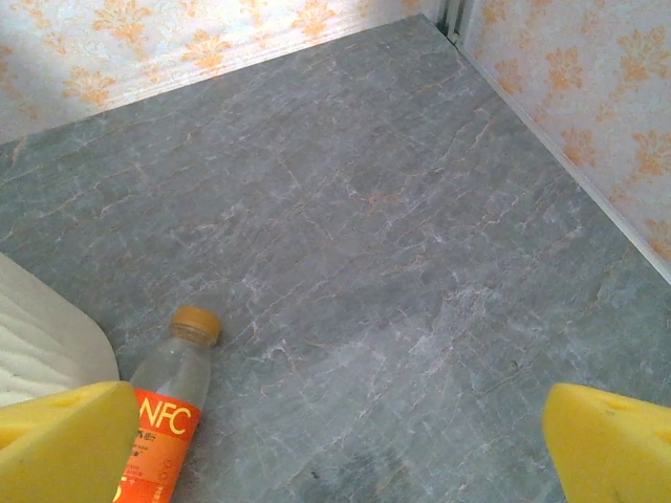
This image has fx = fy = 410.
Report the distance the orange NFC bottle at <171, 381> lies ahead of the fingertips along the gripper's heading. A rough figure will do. Approx. 6 in.
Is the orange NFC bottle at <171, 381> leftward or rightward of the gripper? Left.
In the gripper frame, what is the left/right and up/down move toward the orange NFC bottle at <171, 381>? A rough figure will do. 5 in left; 6 in down.
